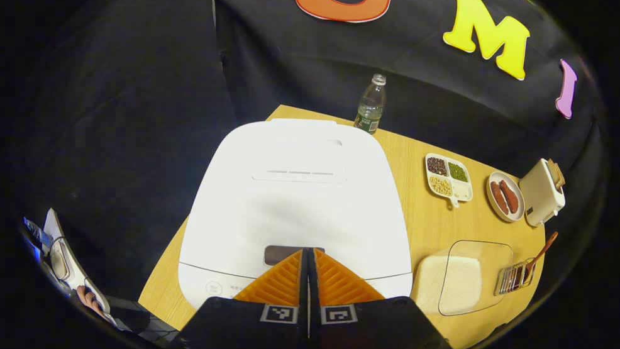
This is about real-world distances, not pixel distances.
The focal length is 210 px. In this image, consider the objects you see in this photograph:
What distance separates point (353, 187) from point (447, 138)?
60.3 centimetres

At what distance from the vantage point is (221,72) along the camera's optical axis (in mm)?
555

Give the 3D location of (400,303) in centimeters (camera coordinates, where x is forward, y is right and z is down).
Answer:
(6.5, 4.0, 6.6)

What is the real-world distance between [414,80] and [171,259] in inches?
31.49

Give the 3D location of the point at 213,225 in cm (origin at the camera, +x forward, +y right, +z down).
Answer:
(17.5, -9.4, 5.7)

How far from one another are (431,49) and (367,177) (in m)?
0.508

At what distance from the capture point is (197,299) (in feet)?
0.413

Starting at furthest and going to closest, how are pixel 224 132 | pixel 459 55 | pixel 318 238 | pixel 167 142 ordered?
pixel 224 132 → pixel 167 142 → pixel 459 55 → pixel 318 238

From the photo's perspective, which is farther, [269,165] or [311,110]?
[311,110]

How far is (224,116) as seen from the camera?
68.9cm

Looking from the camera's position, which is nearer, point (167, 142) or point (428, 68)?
point (428, 68)

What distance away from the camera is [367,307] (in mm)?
67

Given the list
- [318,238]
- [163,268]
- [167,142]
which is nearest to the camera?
[318,238]

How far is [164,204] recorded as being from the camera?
0.658 metres

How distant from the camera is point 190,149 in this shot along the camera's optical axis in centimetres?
65.0

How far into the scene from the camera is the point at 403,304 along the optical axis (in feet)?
0.210

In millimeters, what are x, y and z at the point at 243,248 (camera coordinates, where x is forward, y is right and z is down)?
(165, -60, 76)

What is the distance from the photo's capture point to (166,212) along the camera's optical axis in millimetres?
689

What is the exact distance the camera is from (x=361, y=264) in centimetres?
15.7

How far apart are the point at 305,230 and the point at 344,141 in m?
0.141

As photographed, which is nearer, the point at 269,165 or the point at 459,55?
the point at 269,165

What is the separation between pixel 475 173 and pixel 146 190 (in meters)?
1.110

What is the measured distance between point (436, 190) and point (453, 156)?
0.206 m
